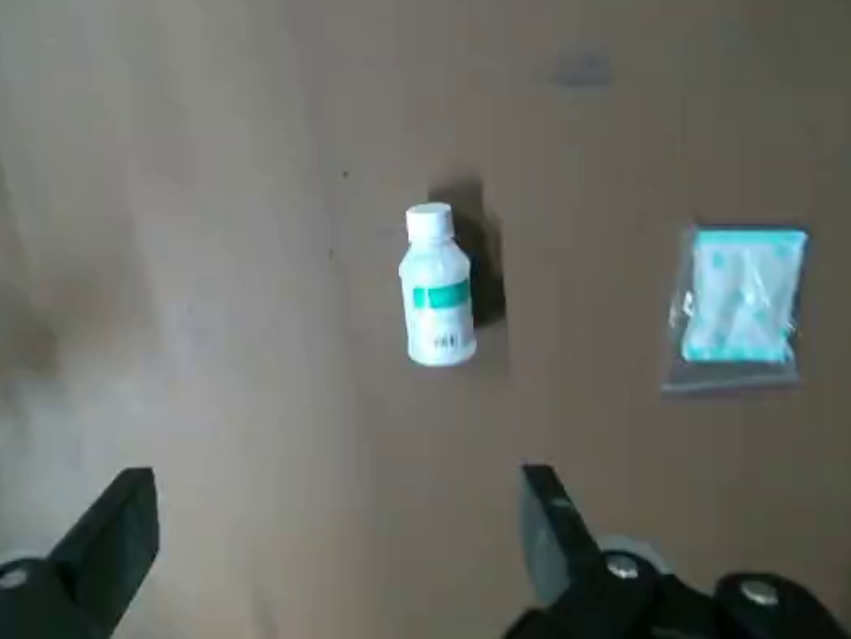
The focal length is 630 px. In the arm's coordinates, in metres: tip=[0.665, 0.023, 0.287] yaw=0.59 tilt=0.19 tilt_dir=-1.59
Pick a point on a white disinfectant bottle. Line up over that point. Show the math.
White disinfectant bottle: at (435, 266)
Spot straight below the gripper: (409, 233)
Offset right in the image: about 0.017 m
Offset up in the image: about -0.018 m
Image right, in the arm's axes = (cos(yaw), sin(yaw)) = (cos(0.59), sin(0.59)) = (0.831, 0.556)
Image up, in the arm's axes = (-sin(yaw), cos(yaw)) = (-0.556, 0.831)
Move = offset right * image right + offset up * image up = 0.017 * (0.831, 0.556) + (-0.018) * (-0.556, 0.831) = (0.024, -0.006) m
New position = tip + move = (0.665, 0.023) + (0.024, -0.006) = (0.689, 0.017) m
Length of the move = sqrt(0.024^2 + (-0.006)^2) = 0.025 m
Lined up before moving (within 0.02 m)? 0.025 >= 0.02, so no
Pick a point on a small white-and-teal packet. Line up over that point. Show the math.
Small white-and-teal packet: at (744, 281)
Spot straight below the gripper: (409, 233)
Offset right in the image: about 0.218 m
Offset up in the image: about -0.034 m
Image right, in the arm's axes = (cos(yaw), sin(yaw)) = (cos(0.59), sin(0.59)) = (0.831, 0.556)
Image up, in the arm's axes = (-sin(yaw), cos(yaw)) = (-0.556, 0.831)
Move = offset right * image right + offset up * image up = 0.218 * (0.831, 0.556) + (-0.034) * (-0.556, 0.831) = (0.200, 0.093) m
New position = tip + move = (0.665, 0.023) + (0.200, 0.093) = (0.865, 0.116) m
Length of the move = sqrt(0.200^2 + 0.093^2) = 0.221 m
Lined up before moving (within 0.02 m)? 0.221 >= 0.02, so no
